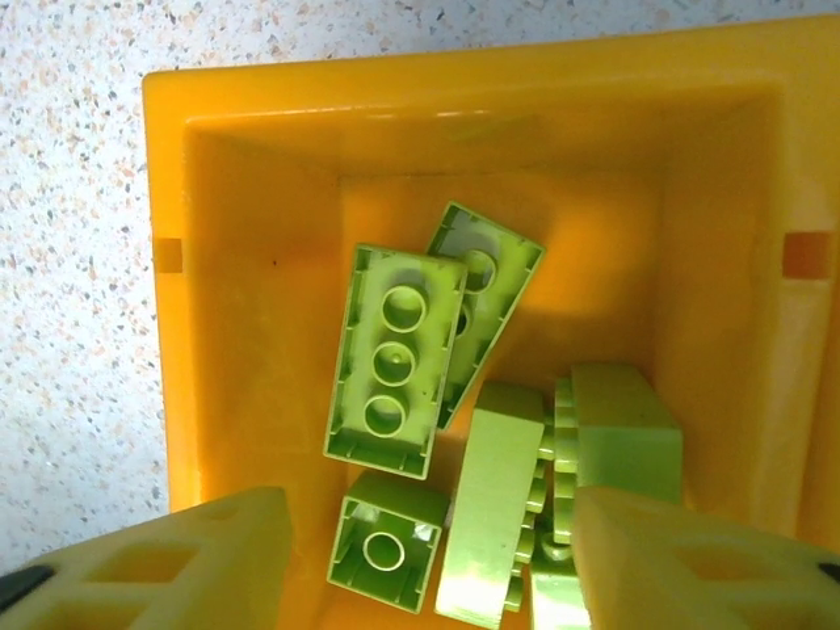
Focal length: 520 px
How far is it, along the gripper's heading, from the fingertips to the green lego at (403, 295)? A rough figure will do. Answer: Around 6 centimetres forward.
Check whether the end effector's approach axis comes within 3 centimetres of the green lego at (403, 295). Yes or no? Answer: Yes
